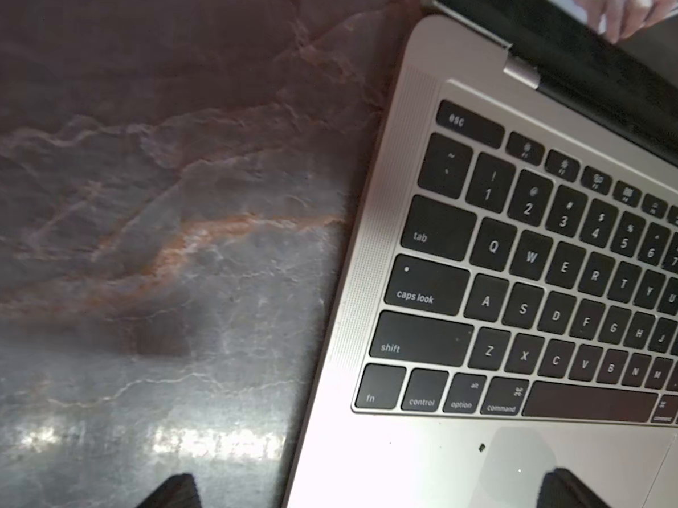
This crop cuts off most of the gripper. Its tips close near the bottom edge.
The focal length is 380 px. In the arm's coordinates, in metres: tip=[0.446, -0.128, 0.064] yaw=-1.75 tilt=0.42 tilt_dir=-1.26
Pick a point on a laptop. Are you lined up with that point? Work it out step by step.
Laptop: pixel (591, 255)
Where the gripper would land: (326, 398)
Gap right in the image ≈ 0.114 m
Gap up in the image ≈ 0.037 m
Image right, in the arm's axes = (cos(yaw), sin(yaw)) = (cos(-1.75), sin(-1.75)) = (-0.178, -0.984)
Image up, in the arm's axes = (-sin(yaw), cos(yaw)) = (0.984, -0.178)
Move = gap right · image right + gap up · image up = 0.114 · (-0.178, -0.984) + 0.037 · (0.984, -0.178) = (0.016, -0.119) m
Target = tip + move = (0.446, -0.128) + (0.016, -0.119) = (0.462, -0.247) m
Distance to move = √(0.016² + (-0.119)²) = 0.120 m
Lined up (within 0.02 m)? 0.120 ≥ 0.02, so no
